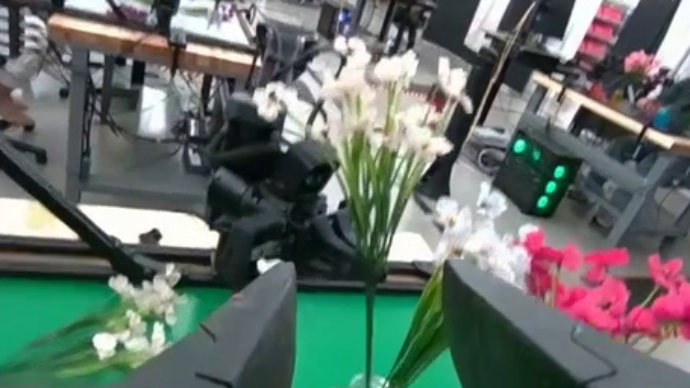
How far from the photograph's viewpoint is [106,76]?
287.6 centimetres

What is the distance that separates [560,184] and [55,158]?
324.2cm

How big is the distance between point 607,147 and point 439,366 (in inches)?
134.12

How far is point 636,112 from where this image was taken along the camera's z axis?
3.40 metres

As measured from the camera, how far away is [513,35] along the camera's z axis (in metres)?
3.98

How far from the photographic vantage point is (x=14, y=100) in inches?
93.96

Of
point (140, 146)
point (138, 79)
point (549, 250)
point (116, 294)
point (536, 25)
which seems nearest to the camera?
point (549, 250)

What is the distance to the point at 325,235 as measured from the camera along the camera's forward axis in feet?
1.45

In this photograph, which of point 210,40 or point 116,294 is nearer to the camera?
point 116,294

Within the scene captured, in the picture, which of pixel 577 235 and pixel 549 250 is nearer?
pixel 549 250

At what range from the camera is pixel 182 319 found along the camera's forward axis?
2.065 feet

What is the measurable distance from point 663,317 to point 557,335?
12.24 inches

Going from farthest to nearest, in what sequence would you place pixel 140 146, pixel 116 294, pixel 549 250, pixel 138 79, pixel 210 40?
pixel 138 79 > pixel 140 146 > pixel 210 40 > pixel 116 294 > pixel 549 250

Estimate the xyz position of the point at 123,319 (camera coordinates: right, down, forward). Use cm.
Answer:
(-26.5, 14.9, 56.7)

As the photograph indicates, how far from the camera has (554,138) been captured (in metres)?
3.74

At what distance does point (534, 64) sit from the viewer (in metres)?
4.08

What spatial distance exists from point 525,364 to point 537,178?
12.535ft

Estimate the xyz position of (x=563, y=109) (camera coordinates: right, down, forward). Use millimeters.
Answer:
(1668, -645, 3861)

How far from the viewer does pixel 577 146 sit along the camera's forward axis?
3.61 m

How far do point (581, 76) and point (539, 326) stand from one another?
437.2 cm

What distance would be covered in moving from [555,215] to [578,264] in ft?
11.98

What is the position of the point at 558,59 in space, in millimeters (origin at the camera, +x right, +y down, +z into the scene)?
(1702, -1072, 4024)
